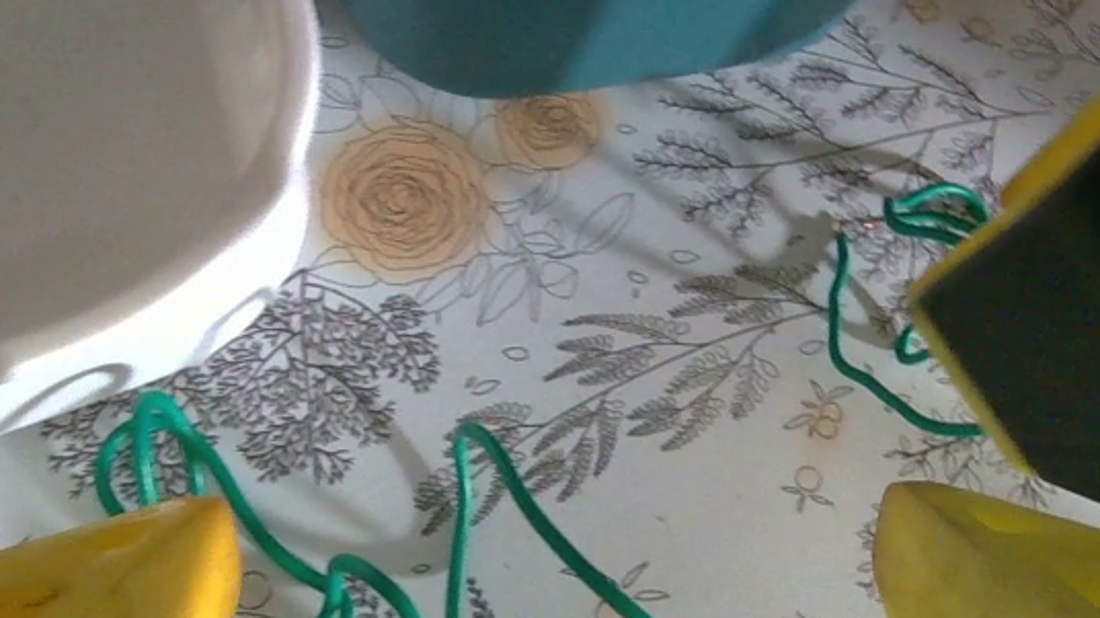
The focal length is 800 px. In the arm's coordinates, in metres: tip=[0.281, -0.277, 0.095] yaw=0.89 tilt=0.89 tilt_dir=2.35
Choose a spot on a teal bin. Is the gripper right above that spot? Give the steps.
Teal bin: pixel (495, 17)
Where the gripper would land: (505, 563)
Offset right in the image ~ -0.008 m
Offset up in the image ~ 0.095 m
Image right, in the arm's axes = (cos(yaw), sin(yaw)) = (cos(0.89), sin(0.89)) = (0.629, 0.777)
Image up, in the arm's axes = (-sin(yaw), cos(yaw)) = (-0.777, 0.629)
Move = offset right * image right + offset up * image up = -0.008 * (0.629, 0.777) + 0.095 * (-0.777, 0.629) = (-0.079, 0.054) m
Goal = tip + move = (0.281, -0.277) + (-0.079, 0.054) = (0.202, -0.223) m
Length of the move = sqrt((-0.079)**2 + 0.054**2) = 0.096 m
Lined up (within 0.02 m)? 0.096 >= 0.02, so no
